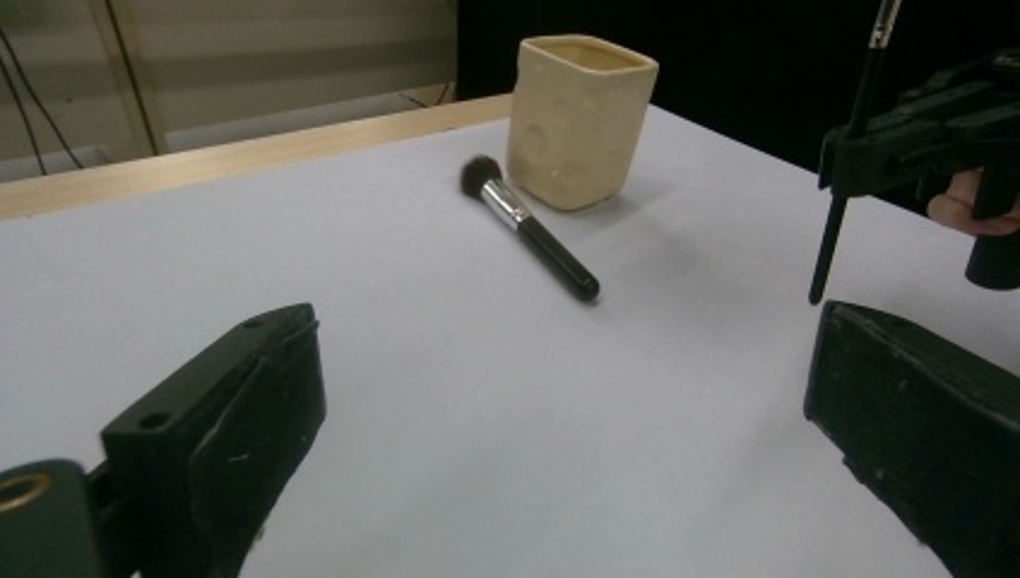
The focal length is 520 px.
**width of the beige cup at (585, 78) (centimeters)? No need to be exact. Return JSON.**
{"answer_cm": 10}

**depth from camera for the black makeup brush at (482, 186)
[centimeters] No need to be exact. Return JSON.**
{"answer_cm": 40}

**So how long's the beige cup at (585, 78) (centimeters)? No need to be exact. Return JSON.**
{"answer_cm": 14}

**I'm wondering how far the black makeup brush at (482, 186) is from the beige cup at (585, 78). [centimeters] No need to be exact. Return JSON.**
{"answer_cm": 11}

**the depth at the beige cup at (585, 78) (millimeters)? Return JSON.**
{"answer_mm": 339}

